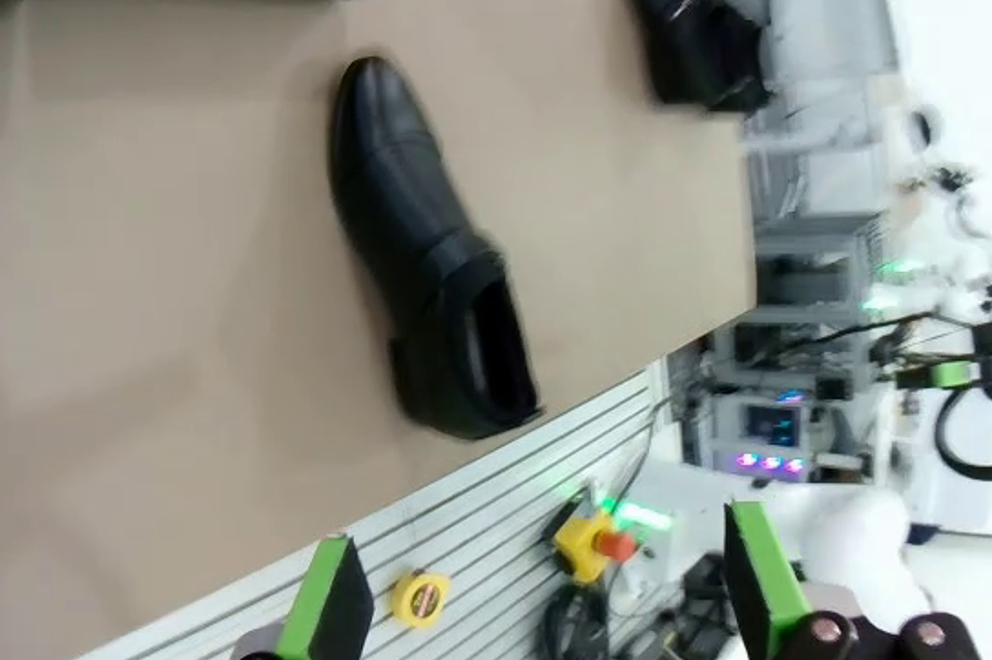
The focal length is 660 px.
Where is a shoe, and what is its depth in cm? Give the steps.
Location: (456, 345)
Endpoints: (361, 59), (486, 436)
Span in pixels = √((486 - 361)² + (436 - 59)²) = 397 px
Physical span ≈ 26.2 cm
Distance = focal length × physical span / span in pixels = 660 × 26.2 / 397 = 43.6 cm
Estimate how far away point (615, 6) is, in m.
0.665
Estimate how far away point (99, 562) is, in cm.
30.6
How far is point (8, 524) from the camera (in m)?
0.264
